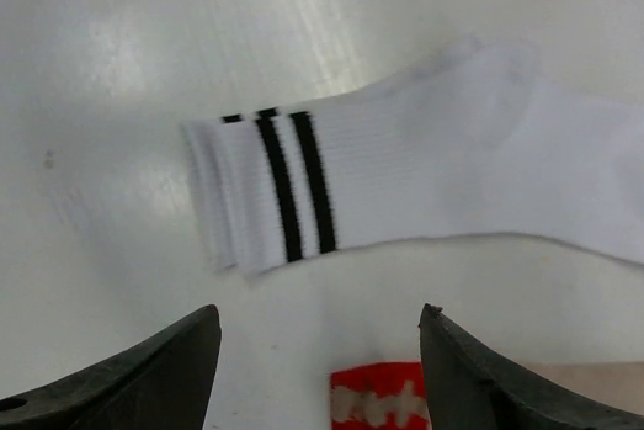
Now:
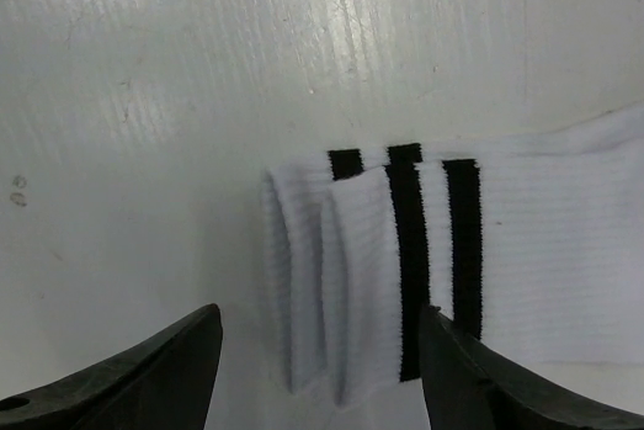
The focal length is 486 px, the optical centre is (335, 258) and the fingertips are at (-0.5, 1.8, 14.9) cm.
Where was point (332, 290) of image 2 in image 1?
[231, 200]
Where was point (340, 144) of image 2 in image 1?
[228, 112]
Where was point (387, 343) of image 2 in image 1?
[272, 233]
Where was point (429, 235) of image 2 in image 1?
[286, 159]
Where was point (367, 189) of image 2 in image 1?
[244, 131]
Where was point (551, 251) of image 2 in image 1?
[369, 163]
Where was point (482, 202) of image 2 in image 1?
[316, 135]
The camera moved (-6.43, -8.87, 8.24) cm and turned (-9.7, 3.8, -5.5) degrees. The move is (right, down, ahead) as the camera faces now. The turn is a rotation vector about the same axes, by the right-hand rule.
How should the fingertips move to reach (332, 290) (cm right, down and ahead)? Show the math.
Same point in image 1: (231, 200)
Lens distortion: small
Corrected for the turn = (231, 200) rotated by (9.7, -3.8, 5.5) degrees = (203, 100)
Disparity in y = 100 - 290 = -190 px
Pixels from centre = 100 - 258 = -158 px
Depth = (focal length × move down - pixels from centre × move ahead) / disparity = (486 × (-8.87) - (-158) × 8.24) / (-190) = (-4310.82 - (-1301.92)) / (-190) = -3008.9 / (-190) = 15.8 cm
Right of the camera = (x - centre x) × depth / focal length = (332 - 335) × 15.8 / 486 = -0.1 cm
Down from the camera = (y - centre y) × depth / focal length = (290 - 258) × 15.8 / 486 = 1.0 cm
From the fingertips = (right, down, depth) - fingertips = (-0.1, 1.0, 15.8) - (-0.5, 1.8, 14.9) = (0.4, -0.8, 0.9) cm
Is that point where the fingertips would close? maybe
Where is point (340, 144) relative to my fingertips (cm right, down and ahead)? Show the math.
Same point in image 1: (228, 112)
Lens distortion: small
Corrected for the turn = (228, 112) rotated by (9.7, -3.8, 5.5) degrees = (205, 1)
Disparity in y = 1 - 144 = -143 px
Pixels from centre = 1 - 258 = -257 px
Depth = (focal length × move down - pixels from centre × move ahead) / disparity = (486 × (-8.87) - (-257) × 8.24) / (-143) = (-4310.82 - (-2117.68)) / (-143) = -2193.14 / (-143) = 15.3 cm
Right of the camera = (x - centre x) × depth / focal length = (340 - 335) × 15.3 / 486 = 0.2 cm
Down from the camera = (y - centre y) × depth / focal length = (144 - 258) × 15.3 / 486 = -3.6 cm
From the fingertips = (right, down, depth) - fingertips = (0.2, -3.6, 15.3) - (-0.5, 1.8, 14.9) = (0.7, -5.4, 0.4) cm
Is that point where the fingertips would close? no
